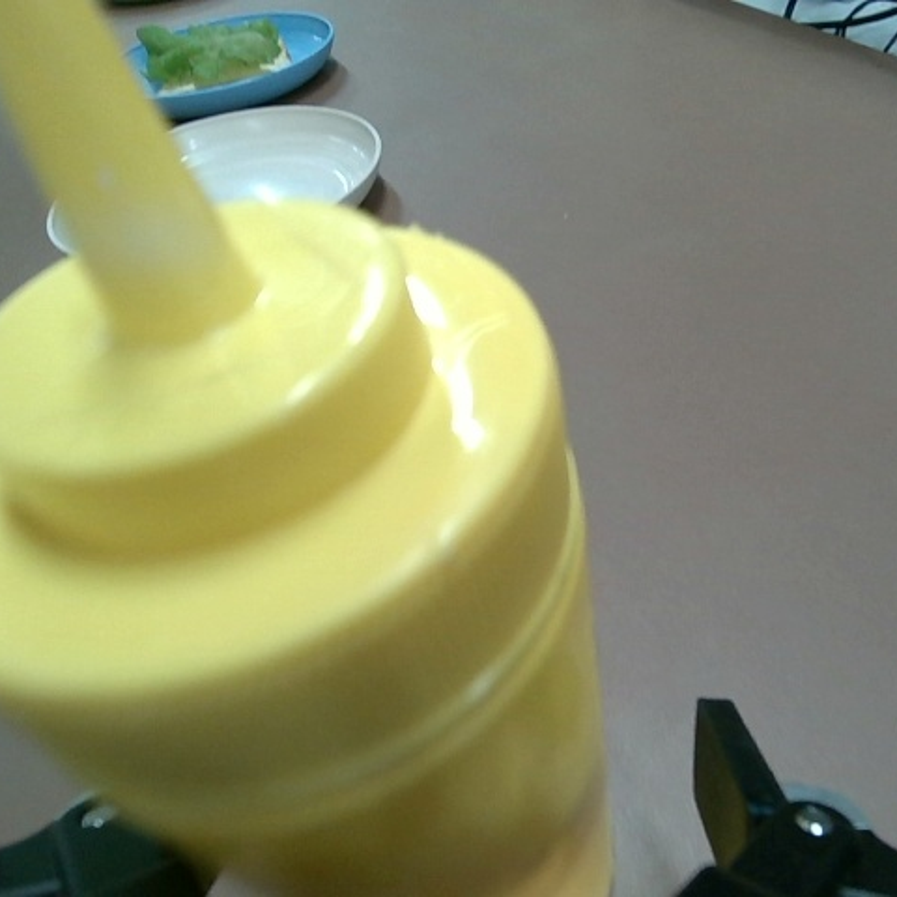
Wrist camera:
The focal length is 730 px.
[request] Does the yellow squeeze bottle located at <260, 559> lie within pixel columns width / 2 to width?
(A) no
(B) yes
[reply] A
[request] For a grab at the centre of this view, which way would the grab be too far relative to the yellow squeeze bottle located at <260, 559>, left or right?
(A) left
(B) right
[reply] B
